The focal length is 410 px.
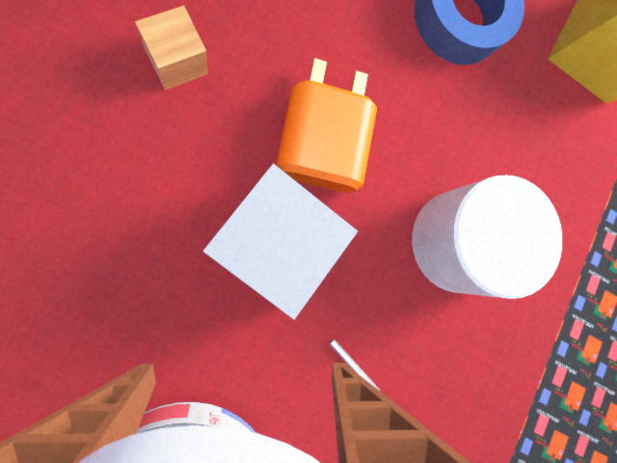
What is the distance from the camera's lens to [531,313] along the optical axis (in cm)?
23.2

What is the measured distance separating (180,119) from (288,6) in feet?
0.28

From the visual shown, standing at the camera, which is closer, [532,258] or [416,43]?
[532,258]

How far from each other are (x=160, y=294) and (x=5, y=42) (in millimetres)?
135

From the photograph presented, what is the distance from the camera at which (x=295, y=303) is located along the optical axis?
0.16 metres

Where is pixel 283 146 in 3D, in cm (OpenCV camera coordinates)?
(-1.2, -4.0, 19.3)

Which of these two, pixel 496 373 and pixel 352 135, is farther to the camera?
pixel 496 373

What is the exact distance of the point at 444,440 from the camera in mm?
215

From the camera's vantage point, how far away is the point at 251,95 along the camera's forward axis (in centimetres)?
20.9

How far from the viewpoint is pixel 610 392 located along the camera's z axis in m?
1.32

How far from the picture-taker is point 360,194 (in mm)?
217

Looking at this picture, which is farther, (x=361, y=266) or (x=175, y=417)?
(x=361, y=266)

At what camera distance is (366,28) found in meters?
0.23

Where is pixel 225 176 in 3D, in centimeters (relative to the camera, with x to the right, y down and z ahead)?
(-4.1, -2.7, 20.3)

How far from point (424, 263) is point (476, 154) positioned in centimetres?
7.4

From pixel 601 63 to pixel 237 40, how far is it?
8.04 inches

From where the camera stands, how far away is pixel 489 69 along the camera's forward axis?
24.0 cm

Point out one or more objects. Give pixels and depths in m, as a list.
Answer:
- block (281, 241): 0.161 m
- cylinder (489, 238): 0.181 m
- charger (328, 132): 0.192 m
